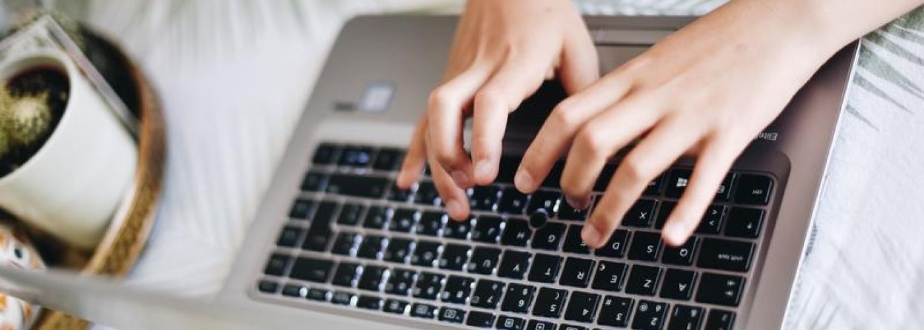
the black keyboard key at (358, 186) observed depth: 39.4 inches.
the black keyboard key at (358, 186) real-world length: 1.7 inches.
